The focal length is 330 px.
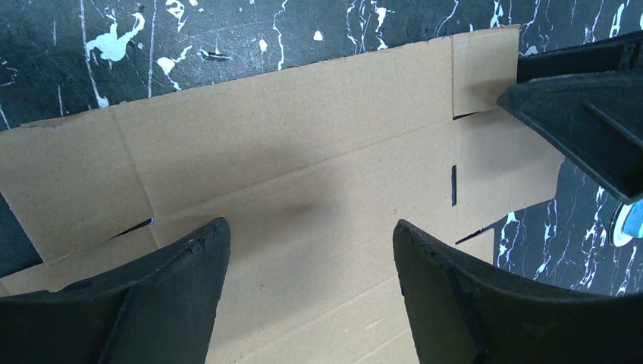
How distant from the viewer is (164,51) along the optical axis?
0.122 m

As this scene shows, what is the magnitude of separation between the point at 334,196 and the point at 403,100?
6.5cm

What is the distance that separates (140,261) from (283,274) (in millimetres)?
91

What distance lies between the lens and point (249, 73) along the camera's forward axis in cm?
13.9

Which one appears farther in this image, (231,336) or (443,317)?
(231,336)

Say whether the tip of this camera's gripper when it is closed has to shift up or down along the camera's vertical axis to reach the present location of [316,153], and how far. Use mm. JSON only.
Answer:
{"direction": "up", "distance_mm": 33}

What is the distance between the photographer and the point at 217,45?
0.130 meters

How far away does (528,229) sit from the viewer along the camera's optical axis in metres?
0.282

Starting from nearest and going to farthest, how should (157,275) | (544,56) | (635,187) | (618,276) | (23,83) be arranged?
(157,275)
(23,83)
(635,187)
(544,56)
(618,276)

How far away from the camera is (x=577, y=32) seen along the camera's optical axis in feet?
0.784

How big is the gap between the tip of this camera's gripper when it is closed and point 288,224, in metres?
0.021

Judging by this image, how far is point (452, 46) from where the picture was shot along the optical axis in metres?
0.185

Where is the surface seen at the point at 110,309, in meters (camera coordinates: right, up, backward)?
(-0.040, -0.024, -0.063)

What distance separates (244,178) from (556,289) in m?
0.119

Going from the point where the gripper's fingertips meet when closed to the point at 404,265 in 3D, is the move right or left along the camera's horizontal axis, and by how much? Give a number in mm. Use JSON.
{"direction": "right", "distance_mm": 37}

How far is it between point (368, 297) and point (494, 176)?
12.6cm

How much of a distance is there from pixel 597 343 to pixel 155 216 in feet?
0.457

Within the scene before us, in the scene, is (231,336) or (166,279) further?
(231,336)

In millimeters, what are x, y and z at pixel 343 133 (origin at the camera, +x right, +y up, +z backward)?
(14, 26, -168)

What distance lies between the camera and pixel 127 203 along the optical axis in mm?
129

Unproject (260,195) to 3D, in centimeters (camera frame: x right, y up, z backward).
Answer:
(-2.6, -0.5, -15.5)

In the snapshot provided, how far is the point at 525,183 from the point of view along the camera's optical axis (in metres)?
0.255

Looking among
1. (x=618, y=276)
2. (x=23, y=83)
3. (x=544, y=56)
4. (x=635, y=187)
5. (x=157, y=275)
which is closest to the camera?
(x=157, y=275)

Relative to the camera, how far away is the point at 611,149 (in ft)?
0.533

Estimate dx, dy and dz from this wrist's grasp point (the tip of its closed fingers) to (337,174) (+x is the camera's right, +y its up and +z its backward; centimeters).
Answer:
(1.4, 2.3, -2.3)

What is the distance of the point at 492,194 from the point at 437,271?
0.571 feet
